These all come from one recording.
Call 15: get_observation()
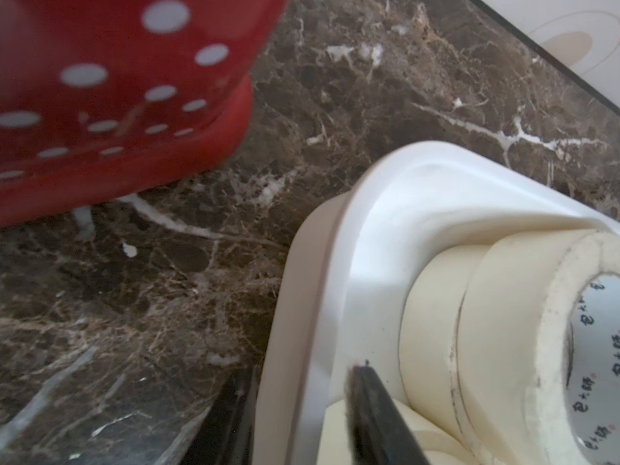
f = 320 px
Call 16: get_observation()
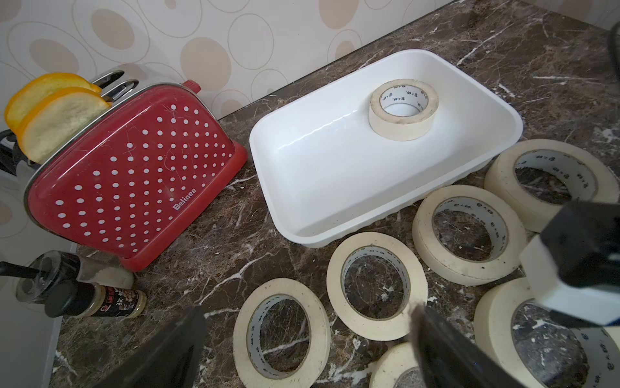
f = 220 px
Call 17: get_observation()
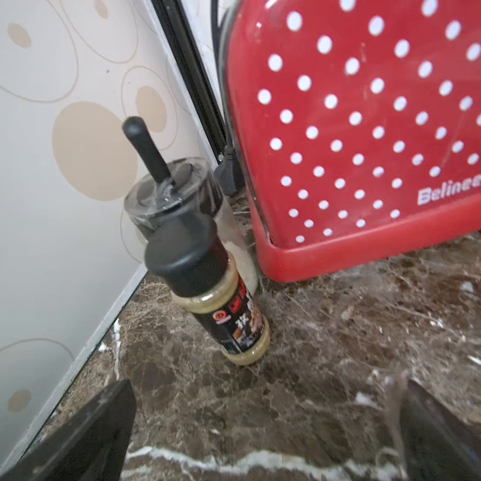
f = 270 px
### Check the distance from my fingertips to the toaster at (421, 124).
about 6.1 inches

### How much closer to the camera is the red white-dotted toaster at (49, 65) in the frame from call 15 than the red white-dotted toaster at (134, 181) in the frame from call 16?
10.0 inches

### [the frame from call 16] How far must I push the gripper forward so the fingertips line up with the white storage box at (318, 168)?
about 12.3 inches

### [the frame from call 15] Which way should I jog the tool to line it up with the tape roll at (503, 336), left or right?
right

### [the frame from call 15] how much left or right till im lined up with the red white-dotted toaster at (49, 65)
left 1.4 inches

